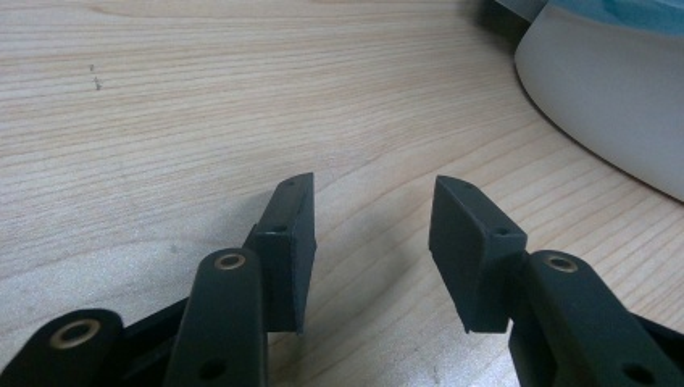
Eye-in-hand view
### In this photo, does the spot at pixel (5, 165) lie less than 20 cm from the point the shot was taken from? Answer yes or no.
Yes

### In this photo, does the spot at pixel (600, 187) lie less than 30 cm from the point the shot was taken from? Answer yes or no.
Yes

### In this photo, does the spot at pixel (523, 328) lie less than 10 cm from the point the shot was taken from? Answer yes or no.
Yes

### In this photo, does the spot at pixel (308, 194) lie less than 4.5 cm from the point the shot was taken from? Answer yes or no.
No

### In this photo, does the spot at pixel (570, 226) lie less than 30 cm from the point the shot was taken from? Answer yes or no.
Yes

